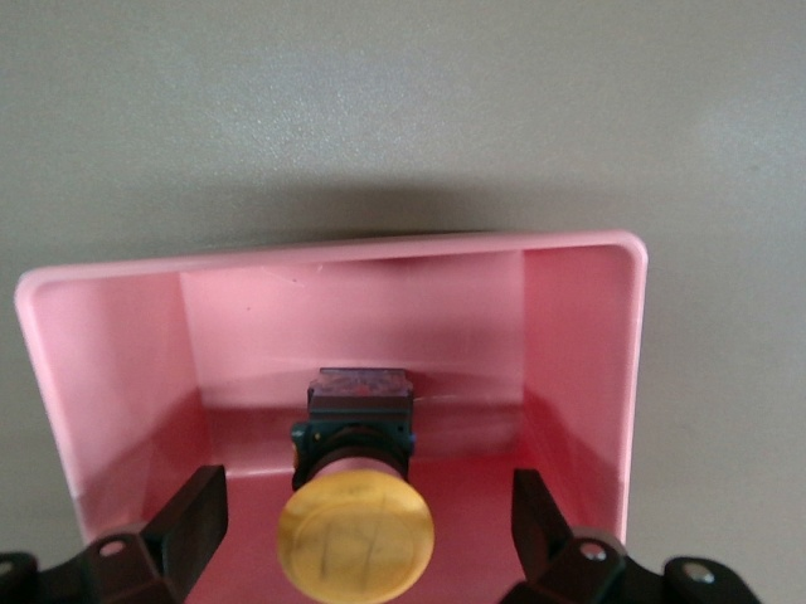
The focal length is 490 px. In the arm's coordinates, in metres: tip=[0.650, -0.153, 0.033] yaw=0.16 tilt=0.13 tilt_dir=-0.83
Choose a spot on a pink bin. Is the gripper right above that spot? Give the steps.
Pink bin: at (579, 365)
Spot straight below the gripper: (374, 481)
Error right in the picture ~ 0.065 m
Error up in the picture ~ 0.041 m
Picture right, in the arm's axes = (cos(yaw), sin(yaw)) = (cos(0.16), sin(0.16)) = (0.987, 0.159)
Picture up, in the arm's axes = (-sin(yaw), cos(yaw)) = (-0.159, 0.987)
Move = error right * picture right + error up * picture up = 0.065 * (0.987, 0.159) + 0.041 * (-0.159, 0.987) = (0.058, 0.051) m
Target = tip + move = (0.650, -0.153) + (0.058, 0.051) = (0.708, -0.102) m
Distance to move = sqrt(0.058**2 + 0.051**2) = 0.077 m
Lined up (within 0.02 m)? 0.077 >= 0.02, so no
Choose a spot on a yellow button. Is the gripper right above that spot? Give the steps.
Yellow button: at (354, 541)
Spot straight below the gripper: (374, 481)
Error right in the picture ~ -0.006 m
Error up in the picture ~ 0.013 m (measured parallel to the ground, though from here the point appears below the landing spot)
Picture right, in the arm's axes = (cos(yaw), sin(yaw)) = (cos(0.16), sin(0.16)) = (0.987, 0.159)
Picture up, in the arm's axes = (-sin(yaw), cos(yaw)) = (-0.159, 0.987)
Move = error right * picture right + error up * picture up = -0.006 * (0.987, 0.159) + 0.013 * (-0.159, 0.987) = (-0.008, 0.012) m
Target = tip + move = (0.650, -0.153) + (-0.008, 0.012) = (0.642, -0.141) m
Distance to move = sqrt((-0.008)**2 + 0.012**2) = 0.014 m
Lined up (within 0.02 m)? 0.014 < 0.02, so yes
